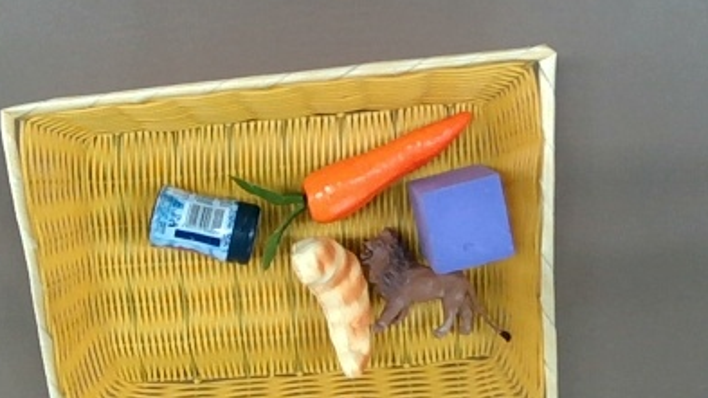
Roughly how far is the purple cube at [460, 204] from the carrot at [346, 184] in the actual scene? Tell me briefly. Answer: 8.4 cm or so.
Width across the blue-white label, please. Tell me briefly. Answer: Probably around 4.1 cm.
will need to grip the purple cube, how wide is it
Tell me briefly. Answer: Just about 6.2 cm.
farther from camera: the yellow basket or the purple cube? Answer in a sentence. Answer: The yellow basket is further away.
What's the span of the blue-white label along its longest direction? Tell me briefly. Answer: 5.9 cm, roughly.
